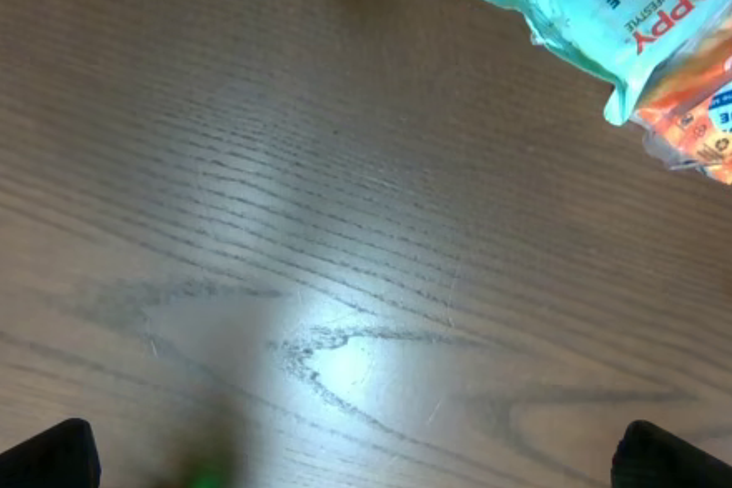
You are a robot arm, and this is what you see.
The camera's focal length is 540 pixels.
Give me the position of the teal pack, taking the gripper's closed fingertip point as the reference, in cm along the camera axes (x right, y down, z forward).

(8.4, -11.3, 7.7)

